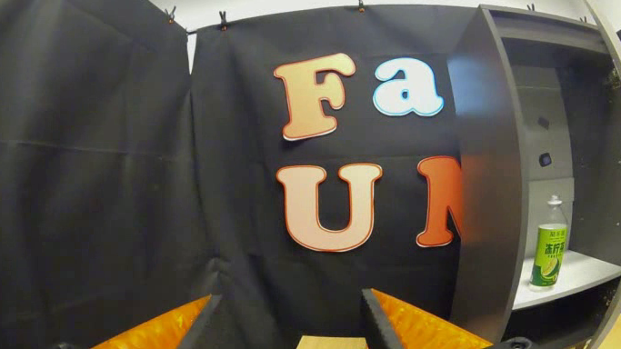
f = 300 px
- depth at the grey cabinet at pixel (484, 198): 57.9 cm
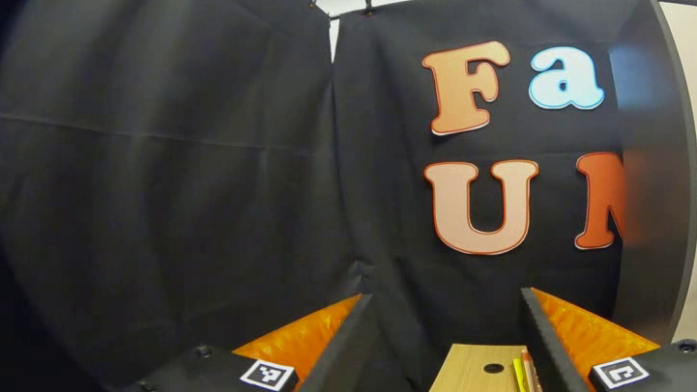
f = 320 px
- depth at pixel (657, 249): 35.3 cm
